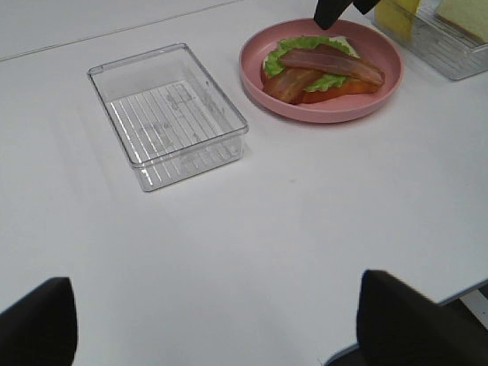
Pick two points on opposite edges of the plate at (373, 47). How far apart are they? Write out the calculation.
True span ~ 20.2 cm
Edges: (240, 70), (401, 70)
Span in the image = 401 - 240 = 161 px
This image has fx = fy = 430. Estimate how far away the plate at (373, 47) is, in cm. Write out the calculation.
Depth = focal length * true span / span in the image = 430 * 20.2 / 161 = 54.0 cm
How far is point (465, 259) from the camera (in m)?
0.400
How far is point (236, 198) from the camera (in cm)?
45.8
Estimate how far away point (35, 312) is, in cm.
9.6
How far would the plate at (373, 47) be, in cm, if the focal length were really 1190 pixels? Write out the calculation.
Depth = focal length * true span / span in the image = 1190 * 20.2 / 161 = 149.3 cm
